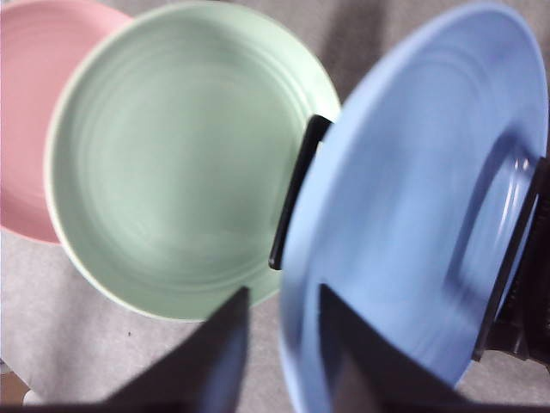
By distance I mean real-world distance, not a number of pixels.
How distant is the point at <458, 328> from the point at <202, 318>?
About 15.4 cm.

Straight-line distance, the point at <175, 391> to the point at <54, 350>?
About 52.7 cm.

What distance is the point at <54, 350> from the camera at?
About 49.5 cm.

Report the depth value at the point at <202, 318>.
About 25.6 cm.

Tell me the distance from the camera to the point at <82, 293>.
About 47.4 cm.

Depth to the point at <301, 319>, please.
About 10.9 cm.

